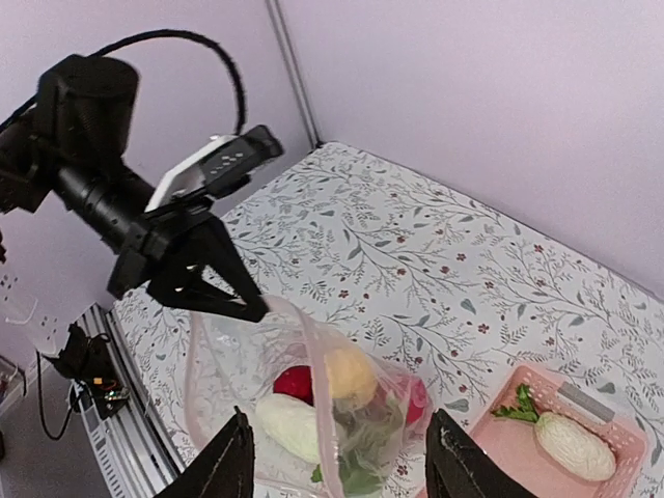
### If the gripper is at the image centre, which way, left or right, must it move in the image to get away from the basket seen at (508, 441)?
left

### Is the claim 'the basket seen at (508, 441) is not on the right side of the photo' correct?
no

